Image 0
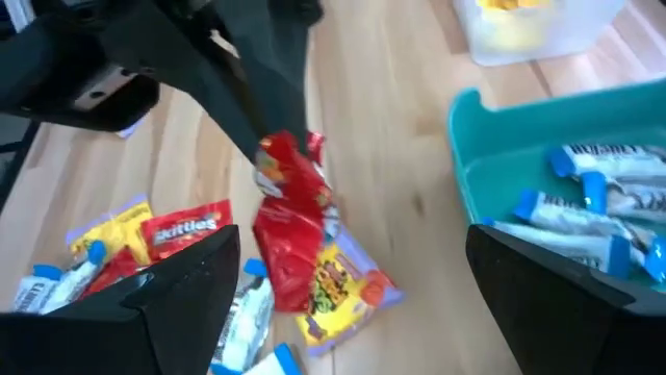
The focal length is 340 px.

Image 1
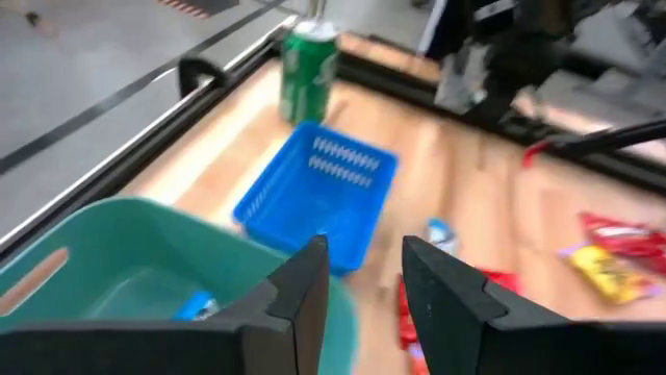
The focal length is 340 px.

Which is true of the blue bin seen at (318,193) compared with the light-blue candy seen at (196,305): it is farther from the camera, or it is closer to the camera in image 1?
Farther.
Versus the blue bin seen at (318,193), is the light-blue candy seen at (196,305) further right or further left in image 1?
Left.
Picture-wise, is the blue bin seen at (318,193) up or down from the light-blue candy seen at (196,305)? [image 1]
Up.
